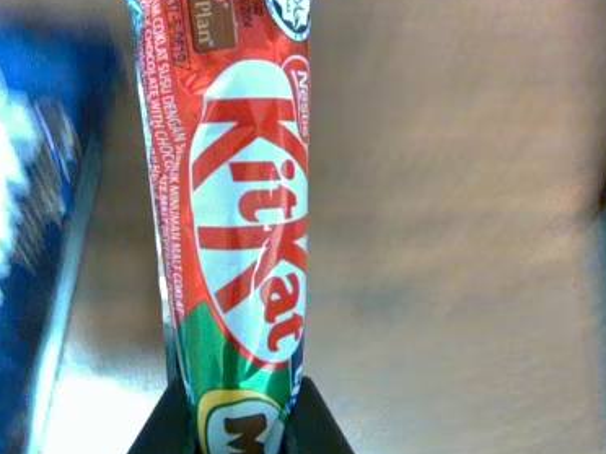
Q: I'd like the distance from the camera to the spot at (294, 161). Measure in millimetres. No need to be exact. Use a full sentence.
A: From where the picture was taken, the spot at (294, 161) is about 71 millimetres away.
Q: For this image, determine the depth of the spot at (478, 145). Measure in millimetres. No need to be exact. Use a full sentence.
A: The camera is separated from the spot at (478, 145) by 159 millimetres.
Q: Checking: how far is the spot at (26, 256) from my camera right now (millimetres)? No need to be exact. Use a full sentence.
A: In camera coordinates, the spot at (26, 256) has a depth of 110 millimetres.
Q: Okay, the spot at (377, 39) versus the spot at (87, 202): which one's closer to the camera? Use a full sentence.
A: Comparing the spot at (377, 39) with the spot at (87, 202), the nearer to the camera is the spot at (87, 202).
